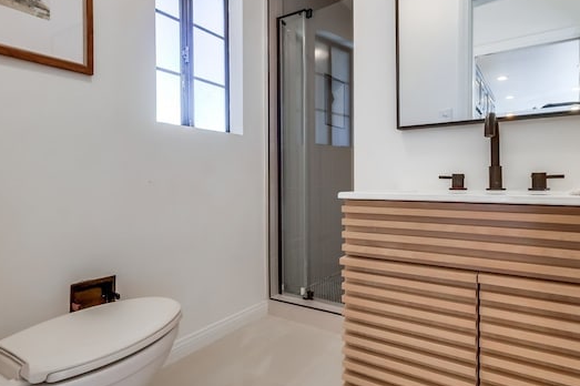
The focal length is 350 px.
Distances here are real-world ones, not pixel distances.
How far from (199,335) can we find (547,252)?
1694 millimetres

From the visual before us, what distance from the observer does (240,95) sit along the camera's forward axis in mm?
2161

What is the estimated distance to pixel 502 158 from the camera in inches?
50.2

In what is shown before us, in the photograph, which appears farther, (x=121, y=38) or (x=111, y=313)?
(x=121, y=38)

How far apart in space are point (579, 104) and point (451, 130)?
42 cm

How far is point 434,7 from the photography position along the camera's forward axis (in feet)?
4.56

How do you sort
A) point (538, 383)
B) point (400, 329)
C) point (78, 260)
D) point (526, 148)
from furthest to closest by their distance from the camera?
point (78, 260) > point (526, 148) > point (400, 329) > point (538, 383)

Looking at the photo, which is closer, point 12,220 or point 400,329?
point 400,329

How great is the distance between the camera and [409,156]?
1.50 m

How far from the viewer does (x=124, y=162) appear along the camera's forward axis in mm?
1592

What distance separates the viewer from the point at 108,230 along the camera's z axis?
1547 millimetres

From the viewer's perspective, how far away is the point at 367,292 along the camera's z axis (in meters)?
1.09

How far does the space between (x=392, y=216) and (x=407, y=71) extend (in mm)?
767

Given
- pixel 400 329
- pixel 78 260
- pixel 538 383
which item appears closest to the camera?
pixel 538 383

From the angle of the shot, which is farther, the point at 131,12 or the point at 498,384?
the point at 131,12

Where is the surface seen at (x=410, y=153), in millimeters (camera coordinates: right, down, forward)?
(540, -176, 1494)

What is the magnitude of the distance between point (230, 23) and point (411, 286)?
1.92 metres

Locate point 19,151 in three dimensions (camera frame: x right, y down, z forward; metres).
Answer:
(-0.95, -0.15, 1.29)

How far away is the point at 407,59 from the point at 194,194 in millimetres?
1258

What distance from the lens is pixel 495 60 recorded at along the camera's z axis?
1.27 m

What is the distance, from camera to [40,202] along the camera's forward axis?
4.42 feet

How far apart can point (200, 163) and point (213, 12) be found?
961mm

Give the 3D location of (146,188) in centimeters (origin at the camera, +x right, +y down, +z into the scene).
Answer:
(-67, -3, 168)
